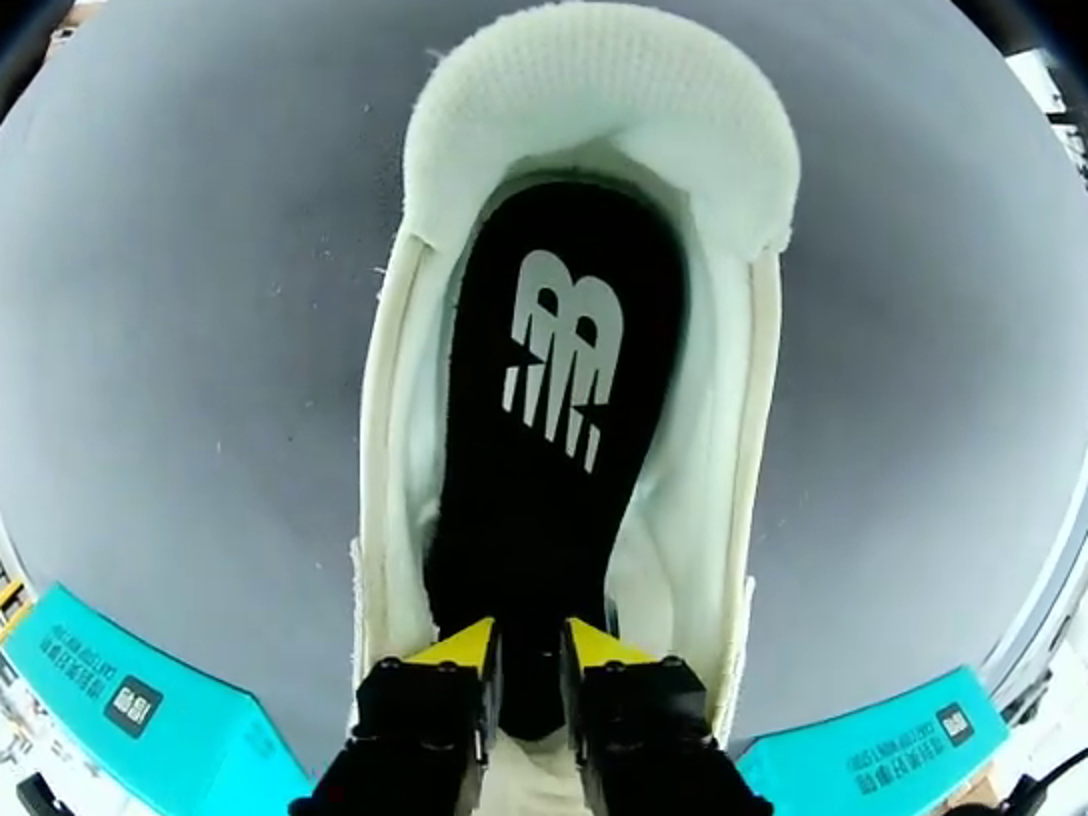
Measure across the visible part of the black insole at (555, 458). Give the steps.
Actual size: about 5.7 cm
Edges: (446, 437), (636, 475)
Size in pixels = sqrt((636 - 446)^2 + (475 - 437)^2) = 194 px
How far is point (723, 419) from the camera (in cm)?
7.9
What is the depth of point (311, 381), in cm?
15.5
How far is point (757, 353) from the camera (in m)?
0.069
